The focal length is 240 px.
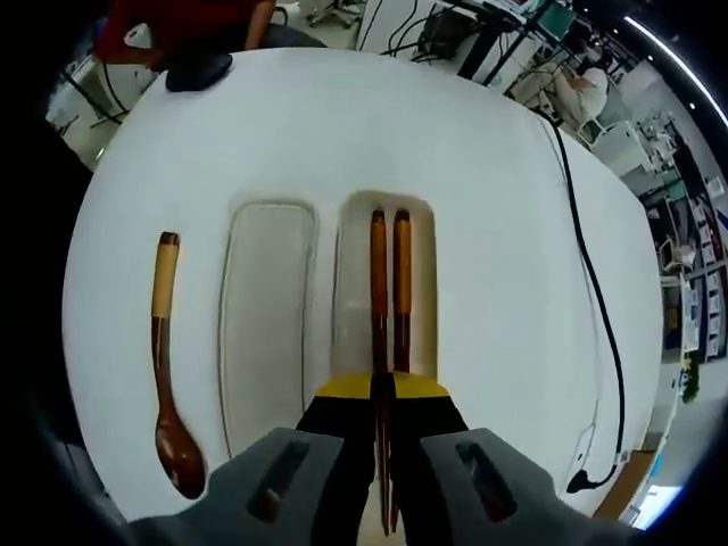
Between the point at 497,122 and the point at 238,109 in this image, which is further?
the point at 497,122

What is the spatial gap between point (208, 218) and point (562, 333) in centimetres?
29.6

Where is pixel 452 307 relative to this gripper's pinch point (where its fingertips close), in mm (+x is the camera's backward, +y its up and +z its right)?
(-19, 29, 37)

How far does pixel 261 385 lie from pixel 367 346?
0.214 ft

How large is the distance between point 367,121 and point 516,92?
2.064 m

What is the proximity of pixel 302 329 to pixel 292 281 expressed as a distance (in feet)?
0.089

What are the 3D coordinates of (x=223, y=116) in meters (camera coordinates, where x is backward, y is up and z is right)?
(-0.146, 0.130, -0.131)

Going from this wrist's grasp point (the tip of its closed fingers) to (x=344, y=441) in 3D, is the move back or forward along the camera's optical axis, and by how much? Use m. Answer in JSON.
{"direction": "back", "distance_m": 0.068}

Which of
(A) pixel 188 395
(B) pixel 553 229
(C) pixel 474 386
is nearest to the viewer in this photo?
(A) pixel 188 395

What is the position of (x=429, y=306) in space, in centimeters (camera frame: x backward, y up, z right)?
(-13.8, -2.3, 3.1)

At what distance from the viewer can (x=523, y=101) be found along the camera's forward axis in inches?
52.54

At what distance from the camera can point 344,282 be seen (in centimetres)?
13.5

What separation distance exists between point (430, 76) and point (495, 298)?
253 mm

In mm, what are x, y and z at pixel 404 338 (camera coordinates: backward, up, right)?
(-128, -39, 16)

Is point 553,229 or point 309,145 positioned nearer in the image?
point 309,145

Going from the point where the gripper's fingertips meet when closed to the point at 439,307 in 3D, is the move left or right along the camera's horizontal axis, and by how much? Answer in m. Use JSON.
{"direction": "right", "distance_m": 0.028}

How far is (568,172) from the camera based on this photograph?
0.734ft

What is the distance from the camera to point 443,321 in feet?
0.470

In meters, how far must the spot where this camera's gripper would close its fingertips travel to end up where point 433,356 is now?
0.023

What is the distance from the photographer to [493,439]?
5.4 cm

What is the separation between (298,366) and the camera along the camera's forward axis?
0.389 ft

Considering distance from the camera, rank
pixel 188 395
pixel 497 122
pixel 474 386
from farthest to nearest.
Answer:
pixel 497 122, pixel 474 386, pixel 188 395

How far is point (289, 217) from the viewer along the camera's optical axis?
13.7 cm

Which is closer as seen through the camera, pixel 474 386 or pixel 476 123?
pixel 474 386

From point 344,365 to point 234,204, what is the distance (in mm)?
120

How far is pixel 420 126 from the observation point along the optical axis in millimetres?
182

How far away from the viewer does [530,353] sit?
0.153 metres
